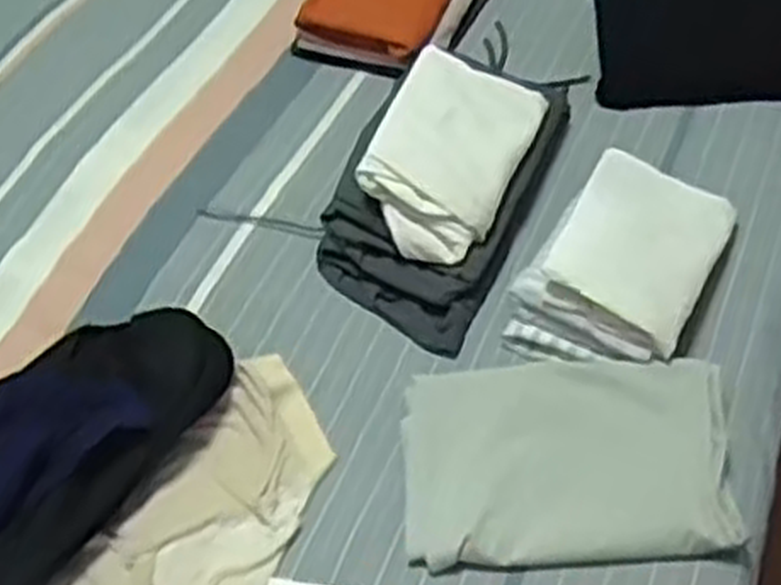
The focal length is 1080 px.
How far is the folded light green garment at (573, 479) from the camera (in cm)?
89.6
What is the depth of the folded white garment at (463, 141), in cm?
106.5
